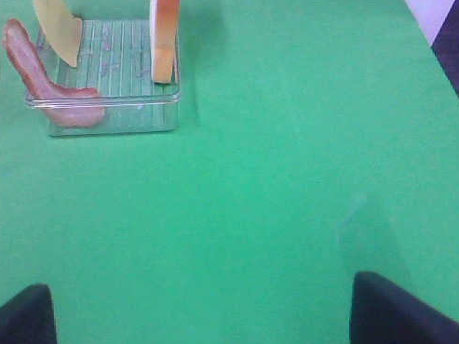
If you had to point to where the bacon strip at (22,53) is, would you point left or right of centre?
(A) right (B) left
B

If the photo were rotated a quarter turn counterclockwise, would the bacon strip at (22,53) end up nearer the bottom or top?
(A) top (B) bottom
B

